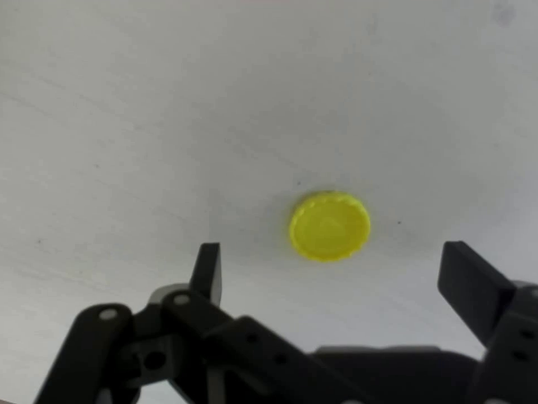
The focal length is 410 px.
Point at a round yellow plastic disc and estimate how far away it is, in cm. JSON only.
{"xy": [329, 226], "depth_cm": 16.1}
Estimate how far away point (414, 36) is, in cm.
12.5
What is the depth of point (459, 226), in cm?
16.7
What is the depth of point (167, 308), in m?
0.11
